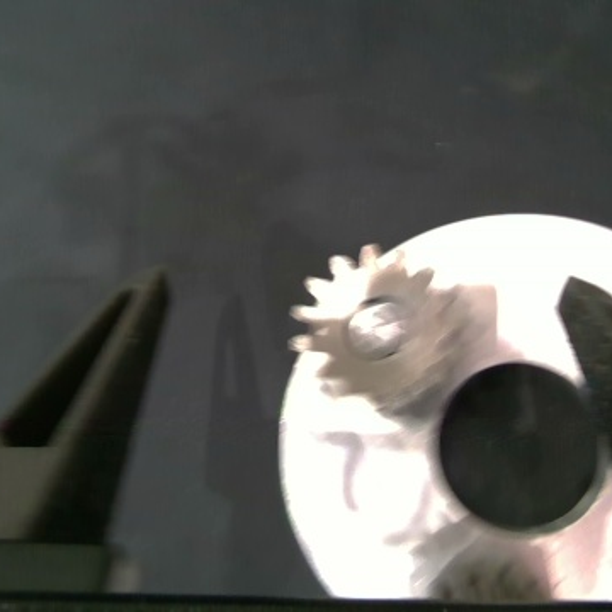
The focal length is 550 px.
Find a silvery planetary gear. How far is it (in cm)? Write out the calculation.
Pixel: (383, 322)
Opposite edges: (353, 393), (399, 251)
Size in pixels = √((399 - 353)² + (393 - 251)²) = 149 px
True size ≈ 3.6 cm
Depth = focal length × true size / size in pixels = 550 × 3.6 / 149 = 13.3 cm
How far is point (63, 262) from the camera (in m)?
0.181
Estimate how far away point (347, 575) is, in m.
0.163
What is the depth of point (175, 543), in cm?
17.4
